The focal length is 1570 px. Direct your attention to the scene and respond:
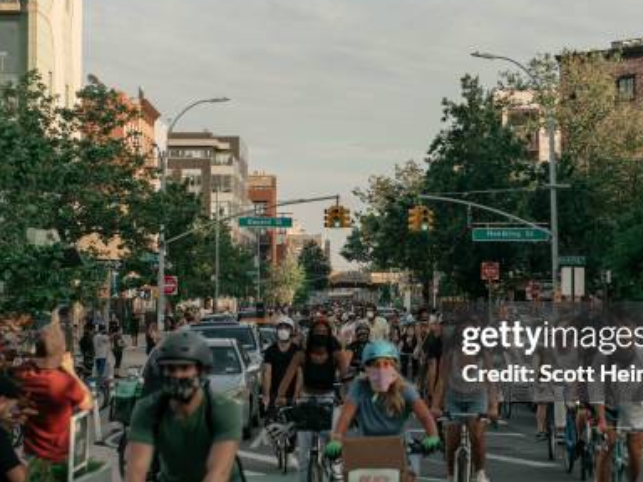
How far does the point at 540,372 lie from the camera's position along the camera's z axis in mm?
22669

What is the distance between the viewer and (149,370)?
719 inches

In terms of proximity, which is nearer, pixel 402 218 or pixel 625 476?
pixel 625 476

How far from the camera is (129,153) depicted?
49863 millimetres

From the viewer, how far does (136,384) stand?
67.9ft

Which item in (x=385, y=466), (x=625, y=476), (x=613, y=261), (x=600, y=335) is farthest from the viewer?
(x=613, y=261)

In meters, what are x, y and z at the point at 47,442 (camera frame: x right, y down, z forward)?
(-1.76, 1.29, 10.08)

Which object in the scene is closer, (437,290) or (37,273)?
(37,273)

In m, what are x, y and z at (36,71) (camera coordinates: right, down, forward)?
(-8.41, -5.01, 46.28)

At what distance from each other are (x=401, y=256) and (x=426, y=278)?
749 centimetres

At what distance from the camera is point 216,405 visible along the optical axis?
677cm

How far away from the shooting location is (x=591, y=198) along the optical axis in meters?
66.9

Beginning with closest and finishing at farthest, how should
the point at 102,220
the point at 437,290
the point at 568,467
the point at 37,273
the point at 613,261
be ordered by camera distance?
the point at 568,467 < the point at 37,273 < the point at 102,220 < the point at 613,261 < the point at 437,290

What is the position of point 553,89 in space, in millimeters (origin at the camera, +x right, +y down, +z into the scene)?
(10712, -7000, 72115)

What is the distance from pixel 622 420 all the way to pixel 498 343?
6711 millimetres

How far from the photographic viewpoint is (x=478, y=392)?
14.7 meters

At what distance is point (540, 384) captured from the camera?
2286cm

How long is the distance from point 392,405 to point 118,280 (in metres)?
44.0

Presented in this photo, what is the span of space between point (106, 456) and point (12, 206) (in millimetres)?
16605

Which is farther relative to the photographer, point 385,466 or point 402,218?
point 402,218

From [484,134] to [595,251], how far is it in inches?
272

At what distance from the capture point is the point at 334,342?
16737 millimetres

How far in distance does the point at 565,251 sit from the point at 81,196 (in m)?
26.1
